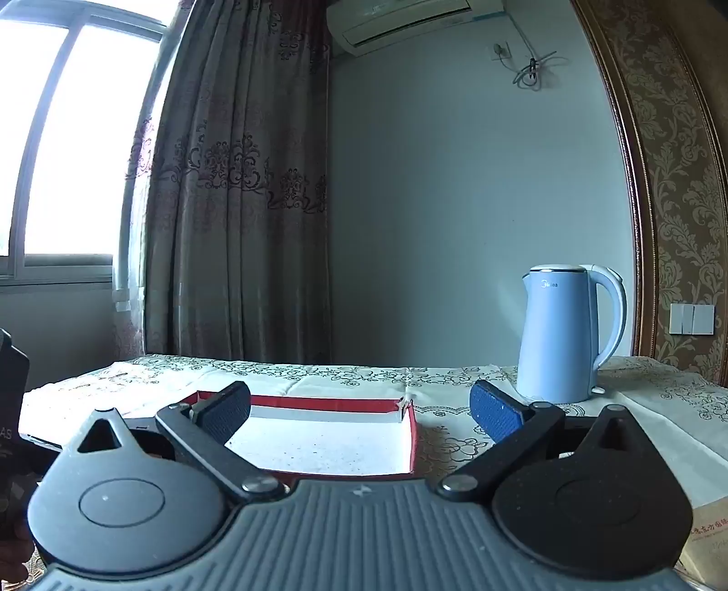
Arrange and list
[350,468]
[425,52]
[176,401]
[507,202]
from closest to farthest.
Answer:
[350,468] → [176,401] → [507,202] → [425,52]

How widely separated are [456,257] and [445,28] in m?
1.08

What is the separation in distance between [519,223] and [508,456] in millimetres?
1153

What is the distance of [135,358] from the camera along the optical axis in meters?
0.83

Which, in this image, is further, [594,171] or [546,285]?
[594,171]

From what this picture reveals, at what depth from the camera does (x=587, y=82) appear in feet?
2.70

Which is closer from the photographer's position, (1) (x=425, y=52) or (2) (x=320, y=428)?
(2) (x=320, y=428)

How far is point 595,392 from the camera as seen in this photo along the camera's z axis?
0.47 m

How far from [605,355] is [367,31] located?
5.371 ft

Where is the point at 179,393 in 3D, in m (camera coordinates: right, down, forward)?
(-0.329, 0.164, 0.544)

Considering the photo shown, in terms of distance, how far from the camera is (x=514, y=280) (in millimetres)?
1073

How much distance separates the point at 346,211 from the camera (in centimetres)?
146.1

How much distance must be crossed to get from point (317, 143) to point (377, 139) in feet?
0.99

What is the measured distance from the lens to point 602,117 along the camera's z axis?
0.82 m

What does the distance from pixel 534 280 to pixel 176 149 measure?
3.312 ft

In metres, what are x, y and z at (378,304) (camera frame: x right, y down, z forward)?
(0.074, 0.007, 1.387)

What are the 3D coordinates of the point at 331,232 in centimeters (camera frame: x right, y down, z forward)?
(-12.9, -31.8, 151.0)

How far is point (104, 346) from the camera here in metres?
0.84

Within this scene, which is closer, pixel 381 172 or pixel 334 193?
pixel 381 172

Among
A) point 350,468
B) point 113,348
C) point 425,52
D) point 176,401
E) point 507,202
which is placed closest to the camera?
point 350,468

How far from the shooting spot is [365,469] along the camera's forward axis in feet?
1.09

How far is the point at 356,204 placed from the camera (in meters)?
1.43

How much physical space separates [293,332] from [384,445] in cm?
104.4
